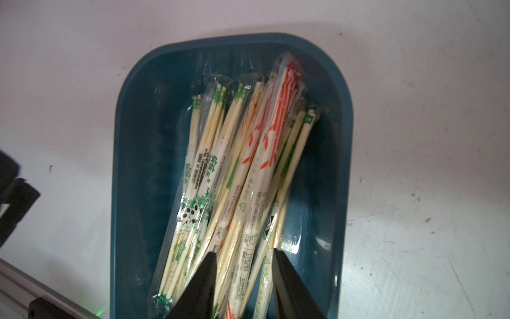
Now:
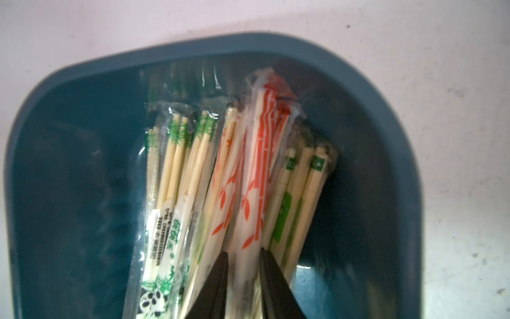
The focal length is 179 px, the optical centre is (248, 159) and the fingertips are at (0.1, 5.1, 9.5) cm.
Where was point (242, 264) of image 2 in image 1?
[259, 179]
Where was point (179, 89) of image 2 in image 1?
[221, 67]
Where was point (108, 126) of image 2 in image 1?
[171, 90]
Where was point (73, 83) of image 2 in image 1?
[165, 56]
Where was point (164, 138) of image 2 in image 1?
[207, 101]
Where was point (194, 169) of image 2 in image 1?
[230, 122]
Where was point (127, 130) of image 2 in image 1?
[180, 94]
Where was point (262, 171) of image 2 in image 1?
[279, 120]
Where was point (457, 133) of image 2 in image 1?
[407, 111]
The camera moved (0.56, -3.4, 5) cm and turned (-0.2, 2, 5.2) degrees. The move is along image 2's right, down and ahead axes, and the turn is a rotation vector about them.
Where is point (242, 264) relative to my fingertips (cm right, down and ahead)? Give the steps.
Match in image 1: (259, 179)
Lens distortion: small
Without the rotation = (259, 179) rotated by (0.2, -2, -5.2) degrees = (254, 178)
Shift in y = 178 − 264 = -86 px
Pixels from centre = 178 − 159 = 19 px
Depth = (focal length × move down − pixels from centre × move ahead) / shift = (179 × (-3.4) − 19 × 5) / (-86) = (-608.6 − 95) / (-86) = -703.6 / (-86) = 8.2 cm
Right of the camera ≈ -0.2 cm
Down from the camera ≈ 4.5 cm
Offset = (right, down, depth) − fingertips = (-0.2, 4.5, 8.2) − (0.1, 5.1, 9.5) = (-0.3, -0.6, -1.3) cm
Is that point where the fingertips would close? maybe
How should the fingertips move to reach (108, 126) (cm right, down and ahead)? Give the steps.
Match in image 1: (171, 90)
Lens distortion: small
Without the rotation = (171, 90) rotated by (0.2, -2, -5.2) degrees = (157, 96)
Shift in x = 157 − 108 = 49 px
Pixels from centre = 157 − 248 = -91 px
Depth = (focal length × move right − pixels from centre × move ahead) / shift = (179 × 0.56 − (-91) × 5) / 49 = (100.24 − (-455)) / 49 = 555.24 / 49 = 11.3 cm
Right of the camera = (x − centre x) × depth / focal length = (108 − 248) × 11.3 / 179 = -8.8 cm
Down from the camera = (y − centre y) × depth / focal length = (126 − 159) × 11.3 / 179 = -2.1 cm
Offset = (right, down, depth) − fingertips = (-8.8, -2.1, 11.3) − (0.1, 5.1, 9.5) = (-8.9, -7.2, 1.8) cm
Is that point where the fingertips would close? no
